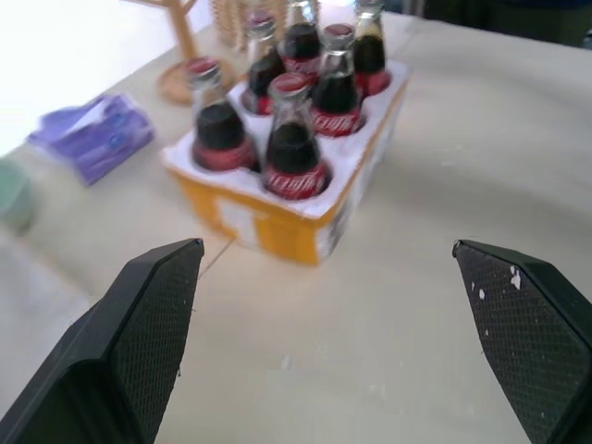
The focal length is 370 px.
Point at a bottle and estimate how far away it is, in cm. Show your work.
Location: (294, 170)
Edge pixels: (273, 80), (301, 199)
Span in the image = √((301 - 273)² + (199 - 80)²) = 122 px
Physical span ≈ 9.5 cm
Distance = focal length × physical span / span in the image = 370 × 9.5 / 122 = 28.8 cm
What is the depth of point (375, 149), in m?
0.37
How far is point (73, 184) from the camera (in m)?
0.47
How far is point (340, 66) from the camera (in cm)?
31.4
